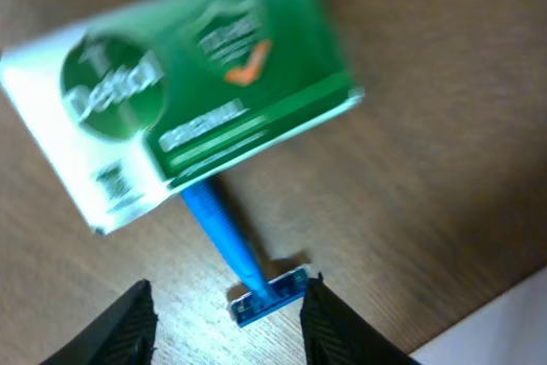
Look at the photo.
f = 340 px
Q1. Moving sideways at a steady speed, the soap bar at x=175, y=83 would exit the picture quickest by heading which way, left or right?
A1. left

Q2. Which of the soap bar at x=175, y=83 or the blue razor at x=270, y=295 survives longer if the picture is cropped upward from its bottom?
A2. the soap bar

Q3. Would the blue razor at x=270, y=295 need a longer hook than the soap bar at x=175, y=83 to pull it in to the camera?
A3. yes

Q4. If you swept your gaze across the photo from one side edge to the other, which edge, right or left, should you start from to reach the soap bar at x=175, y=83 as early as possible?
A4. left

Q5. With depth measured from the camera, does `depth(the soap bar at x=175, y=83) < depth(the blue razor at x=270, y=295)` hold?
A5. yes

